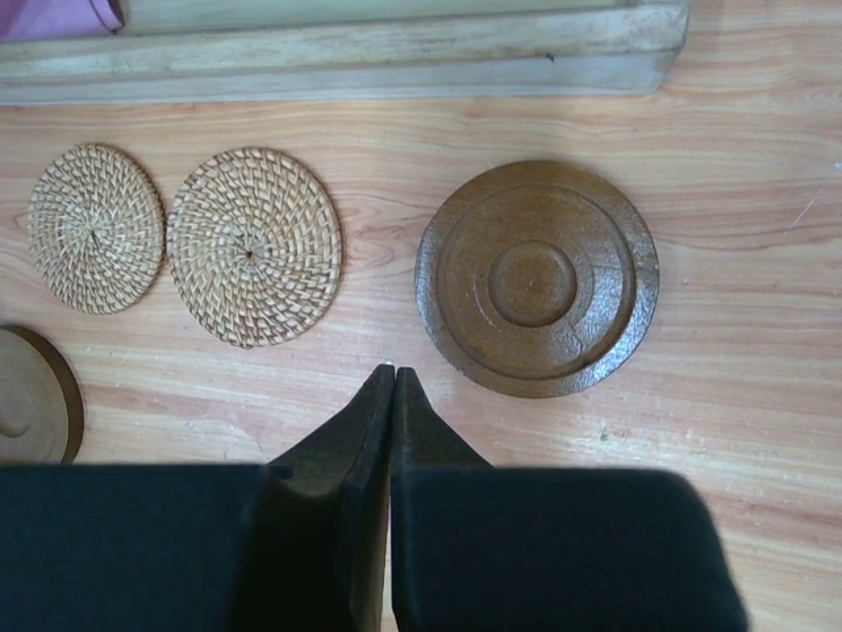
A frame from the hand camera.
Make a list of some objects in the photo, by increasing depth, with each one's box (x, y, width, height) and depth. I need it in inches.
white wooden tray: [0, 0, 691, 104], 8.7 in
round woven coaster: [416, 161, 243, 237], 9.3 in
round woven coaster: [167, 149, 175, 199], 10.8 in
round woven coaster: [28, 145, 136, 170], 11.8 in
brown wooden plate: [0, 327, 84, 136], 12.9 in

